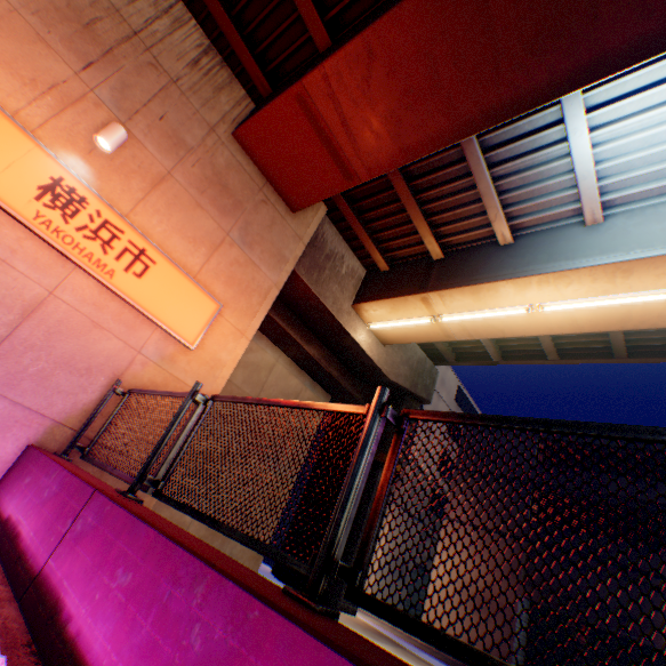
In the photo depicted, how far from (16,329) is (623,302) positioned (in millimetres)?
10555

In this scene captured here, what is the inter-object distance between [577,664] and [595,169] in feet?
68.3

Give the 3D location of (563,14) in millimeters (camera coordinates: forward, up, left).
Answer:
(4683, 3950, -2862)

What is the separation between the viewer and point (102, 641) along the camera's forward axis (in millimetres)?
1928

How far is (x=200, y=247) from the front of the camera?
7.19m

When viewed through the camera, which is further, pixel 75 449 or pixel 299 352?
pixel 299 352

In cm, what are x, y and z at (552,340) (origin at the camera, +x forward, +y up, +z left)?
(1176, -27, -704)

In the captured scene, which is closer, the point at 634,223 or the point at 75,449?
the point at 75,449

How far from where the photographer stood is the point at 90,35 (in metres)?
6.05

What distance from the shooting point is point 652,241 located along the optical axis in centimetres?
682

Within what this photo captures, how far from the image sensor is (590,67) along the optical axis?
498 centimetres

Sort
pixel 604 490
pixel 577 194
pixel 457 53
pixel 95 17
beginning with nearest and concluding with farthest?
pixel 457 53
pixel 95 17
pixel 577 194
pixel 604 490

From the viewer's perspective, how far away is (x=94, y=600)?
85.7 inches

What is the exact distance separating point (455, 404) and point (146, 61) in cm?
2960

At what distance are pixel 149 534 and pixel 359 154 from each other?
23.1ft

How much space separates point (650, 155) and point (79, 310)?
33.5 feet

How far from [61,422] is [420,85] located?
24.5 ft

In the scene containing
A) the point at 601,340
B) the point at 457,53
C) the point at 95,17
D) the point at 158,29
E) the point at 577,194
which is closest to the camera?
the point at 457,53

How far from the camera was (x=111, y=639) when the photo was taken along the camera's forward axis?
6.24ft

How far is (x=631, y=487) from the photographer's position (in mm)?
17229

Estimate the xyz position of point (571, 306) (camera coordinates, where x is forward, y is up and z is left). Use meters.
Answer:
(8.05, 0.57, -5.23)

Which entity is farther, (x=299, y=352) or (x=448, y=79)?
(x=299, y=352)

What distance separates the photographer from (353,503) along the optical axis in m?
2.29
